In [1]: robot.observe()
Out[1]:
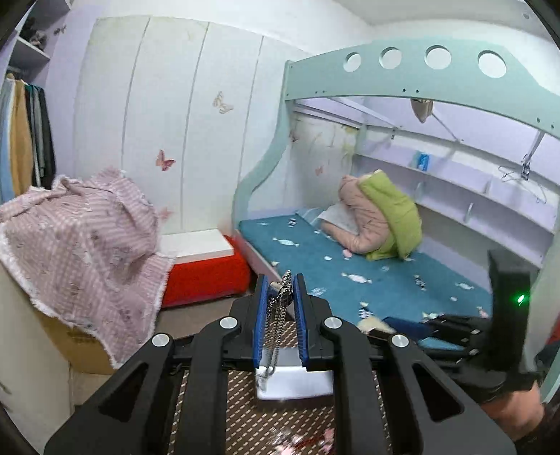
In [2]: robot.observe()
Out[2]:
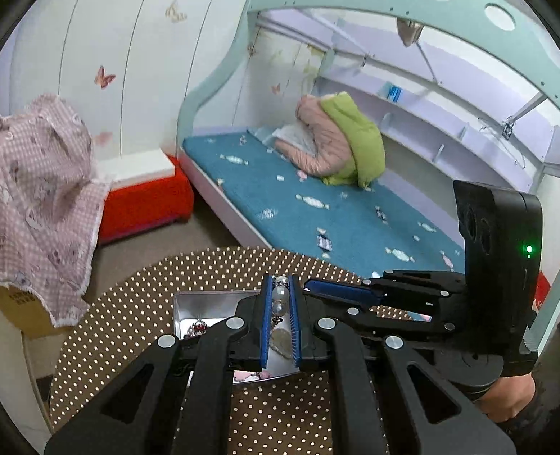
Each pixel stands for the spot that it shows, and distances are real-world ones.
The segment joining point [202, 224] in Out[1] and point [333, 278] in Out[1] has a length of ninety-four centimetres.
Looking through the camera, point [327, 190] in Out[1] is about one hundred ninety-seven centimetres away.
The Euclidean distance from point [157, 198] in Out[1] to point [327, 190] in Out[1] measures one hundred forty-two centimetres.
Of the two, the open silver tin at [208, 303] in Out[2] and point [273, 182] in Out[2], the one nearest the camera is the open silver tin at [208, 303] in Out[2].
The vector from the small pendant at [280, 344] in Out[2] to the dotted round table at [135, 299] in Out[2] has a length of nineteen centimetres.
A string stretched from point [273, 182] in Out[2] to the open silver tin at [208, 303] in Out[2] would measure ninety-six centimetres.
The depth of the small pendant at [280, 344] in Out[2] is twenty-four centimetres.
